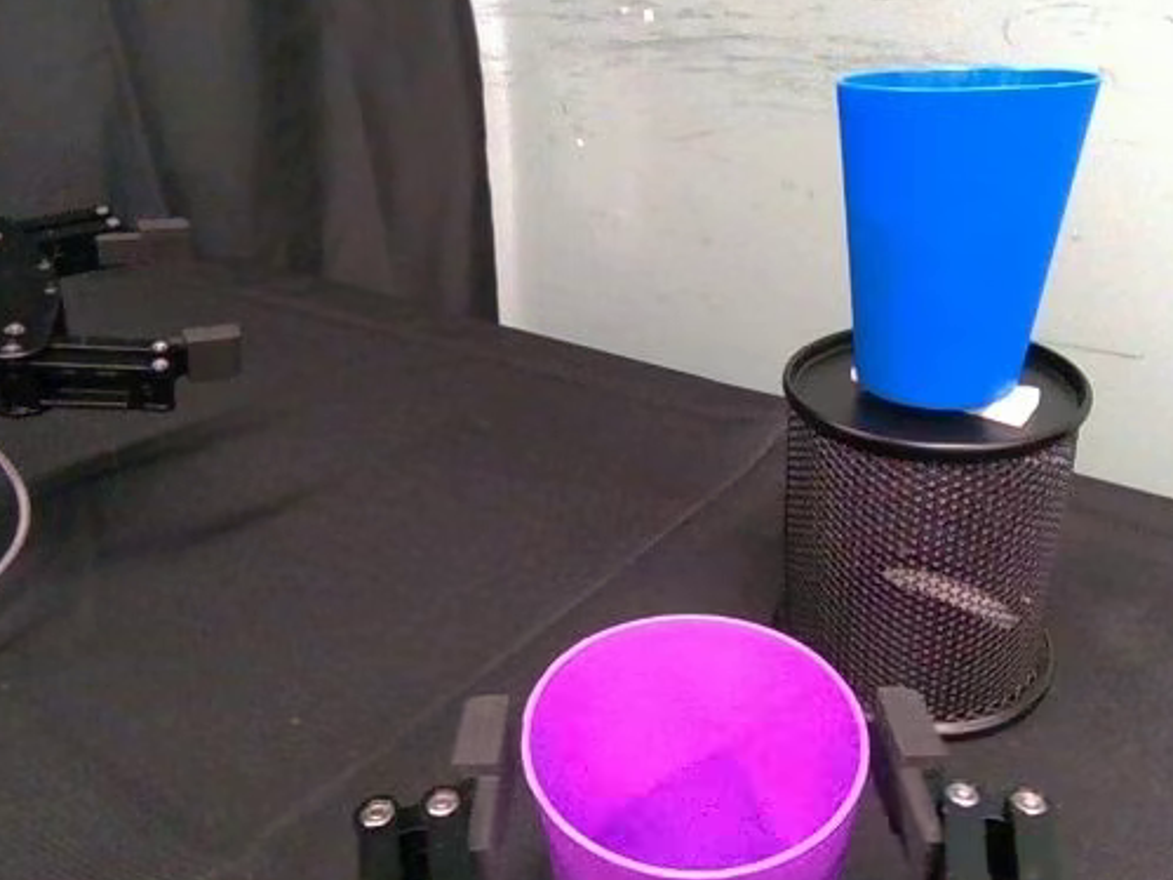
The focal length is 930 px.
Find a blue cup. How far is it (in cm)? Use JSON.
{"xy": [960, 236], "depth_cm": 21.8}
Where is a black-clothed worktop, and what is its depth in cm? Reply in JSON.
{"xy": [346, 565], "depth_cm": 36.5}
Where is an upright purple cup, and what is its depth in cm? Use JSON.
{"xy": [694, 787], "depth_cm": 17.4}
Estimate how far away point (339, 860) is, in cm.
23.8
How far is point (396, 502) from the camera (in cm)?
41.0
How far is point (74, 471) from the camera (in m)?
0.442
